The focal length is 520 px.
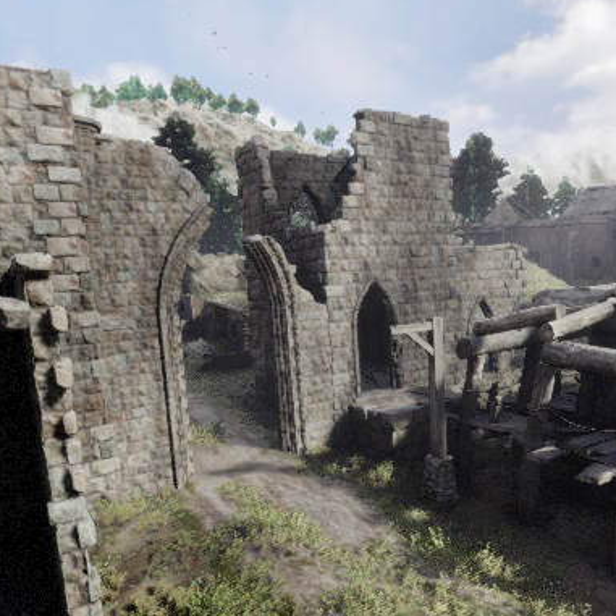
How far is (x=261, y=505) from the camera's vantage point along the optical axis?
1294 centimetres

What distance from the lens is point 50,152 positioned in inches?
487

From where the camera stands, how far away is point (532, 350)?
581 inches

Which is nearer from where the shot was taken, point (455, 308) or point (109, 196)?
point (109, 196)

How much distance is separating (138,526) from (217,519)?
6.32ft

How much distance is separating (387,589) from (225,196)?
63.3 meters

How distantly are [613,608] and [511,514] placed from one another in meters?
3.37

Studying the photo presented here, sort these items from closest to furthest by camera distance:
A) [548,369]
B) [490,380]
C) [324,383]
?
[548,369], [324,383], [490,380]

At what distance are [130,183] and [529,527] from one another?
1309 centimetres

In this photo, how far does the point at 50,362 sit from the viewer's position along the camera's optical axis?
798 cm

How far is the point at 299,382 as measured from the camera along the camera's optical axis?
16.1 metres

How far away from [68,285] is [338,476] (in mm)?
8648

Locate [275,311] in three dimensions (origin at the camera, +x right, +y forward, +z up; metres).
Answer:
(-0.98, 16.12, -0.14)

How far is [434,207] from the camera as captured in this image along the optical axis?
1944 centimetres

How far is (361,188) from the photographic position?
17607 millimetres

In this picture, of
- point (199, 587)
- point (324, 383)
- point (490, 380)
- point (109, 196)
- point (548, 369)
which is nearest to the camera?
point (199, 587)

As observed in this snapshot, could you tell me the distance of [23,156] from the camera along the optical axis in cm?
1214

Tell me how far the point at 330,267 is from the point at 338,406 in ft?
15.1

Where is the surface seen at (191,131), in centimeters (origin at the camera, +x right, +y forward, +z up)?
(-1304, 6034, 1968)

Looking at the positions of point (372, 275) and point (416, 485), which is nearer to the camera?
point (416, 485)

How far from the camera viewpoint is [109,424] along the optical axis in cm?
1291

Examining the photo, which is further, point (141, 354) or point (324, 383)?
point (324, 383)

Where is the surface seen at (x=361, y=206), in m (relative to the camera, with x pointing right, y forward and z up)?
(1.82, 17.66, 3.37)
